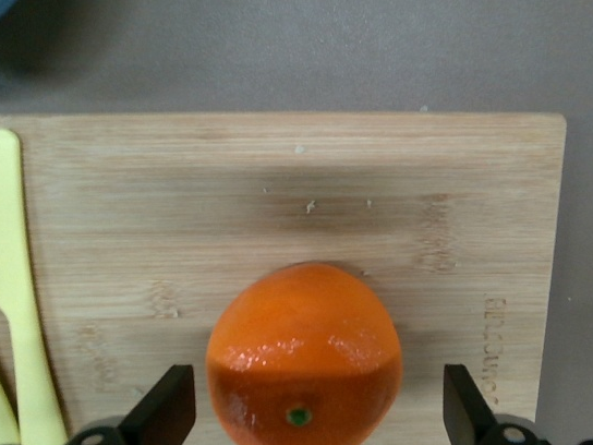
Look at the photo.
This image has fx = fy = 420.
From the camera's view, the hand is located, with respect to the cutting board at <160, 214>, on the right.
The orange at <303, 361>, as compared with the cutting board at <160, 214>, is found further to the right in the image.
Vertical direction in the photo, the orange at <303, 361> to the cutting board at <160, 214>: up.
